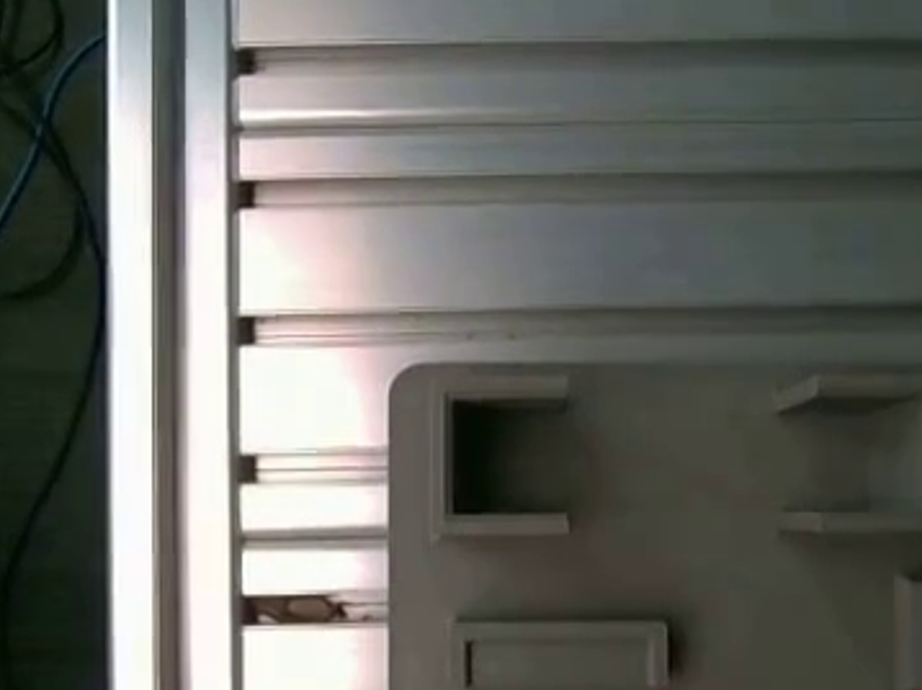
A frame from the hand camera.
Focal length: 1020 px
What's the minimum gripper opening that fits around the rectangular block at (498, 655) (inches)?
0.7 in
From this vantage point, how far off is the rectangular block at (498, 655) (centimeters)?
27.1 cm
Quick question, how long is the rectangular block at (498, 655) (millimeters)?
56 mm
